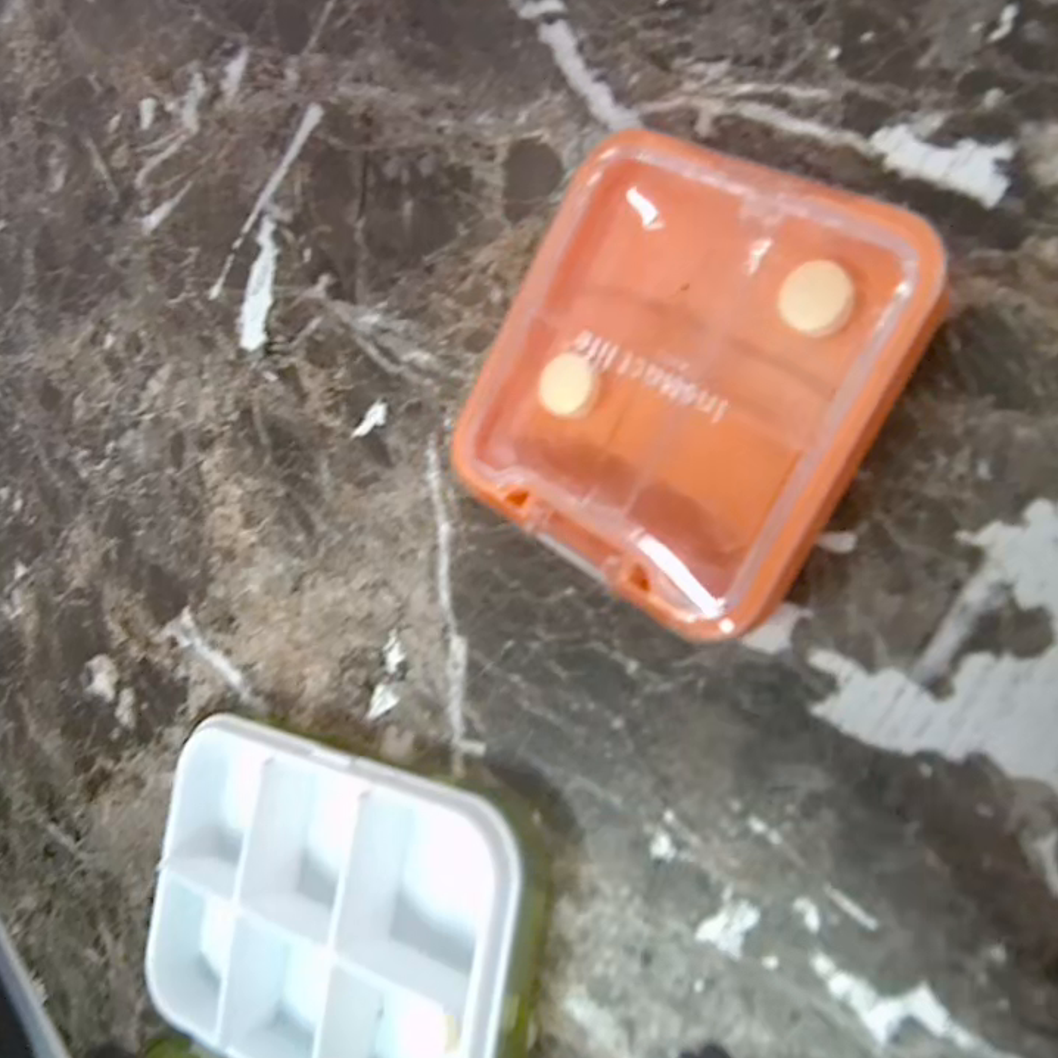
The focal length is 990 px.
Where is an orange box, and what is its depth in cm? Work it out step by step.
Pixel: (725, 314)
Edges: (529, 273), (860, 459)
Size in the image = sqrt((860 - 529)^2 + (459 - 273)^2) = 380 px
Physical size: about 6.7 cm
Depth = focal length * physical size / size in the image = 990 * 6.7 / 380 = 17.5 cm
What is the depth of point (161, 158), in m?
0.299
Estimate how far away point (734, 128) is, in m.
0.187
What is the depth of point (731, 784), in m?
0.171
